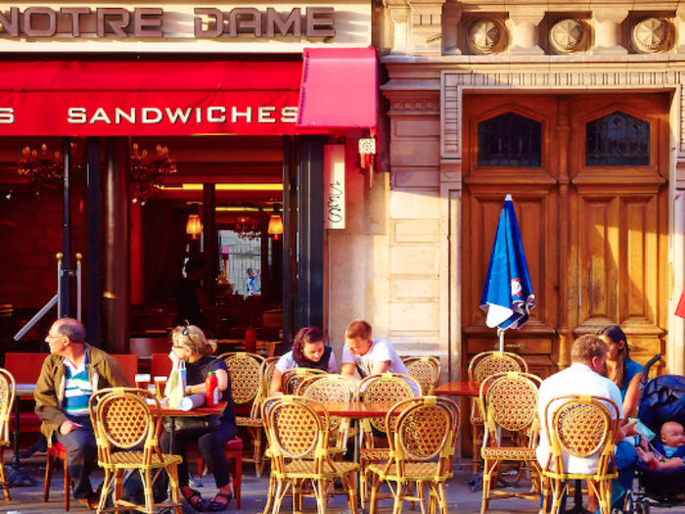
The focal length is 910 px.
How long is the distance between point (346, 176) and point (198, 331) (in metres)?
2.77

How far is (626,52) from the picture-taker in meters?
9.07

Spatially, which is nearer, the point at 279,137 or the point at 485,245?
the point at 485,245

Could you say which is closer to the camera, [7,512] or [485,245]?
[7,512]

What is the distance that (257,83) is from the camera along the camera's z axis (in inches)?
347

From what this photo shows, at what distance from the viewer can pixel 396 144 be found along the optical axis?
30.1 ft

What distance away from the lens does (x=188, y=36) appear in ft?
30.0

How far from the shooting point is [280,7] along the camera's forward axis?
915 centimetres

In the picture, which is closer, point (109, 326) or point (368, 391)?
point (368, 391)

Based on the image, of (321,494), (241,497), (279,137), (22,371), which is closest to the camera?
(321,494)

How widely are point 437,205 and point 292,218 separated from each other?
149cm

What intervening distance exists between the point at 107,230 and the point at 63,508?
3.17 m

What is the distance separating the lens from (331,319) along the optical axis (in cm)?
928

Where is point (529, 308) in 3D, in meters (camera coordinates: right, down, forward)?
(1.79, 0.50, 8.71)

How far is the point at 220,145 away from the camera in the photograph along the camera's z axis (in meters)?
13.6

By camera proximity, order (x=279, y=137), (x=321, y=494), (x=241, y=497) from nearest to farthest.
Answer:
(x=321, y=494), (x=241, y=497), (x=279, y=137)

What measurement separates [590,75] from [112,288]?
208 inches

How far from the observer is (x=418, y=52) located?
9117mm

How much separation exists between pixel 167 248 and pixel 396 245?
1273cm

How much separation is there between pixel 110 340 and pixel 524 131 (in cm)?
478

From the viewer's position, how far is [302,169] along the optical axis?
909 centimetres

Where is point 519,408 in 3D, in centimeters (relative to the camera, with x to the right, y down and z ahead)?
(145, 125, 750)

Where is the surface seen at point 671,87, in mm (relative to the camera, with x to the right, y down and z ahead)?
(3261, -1676, 9031)
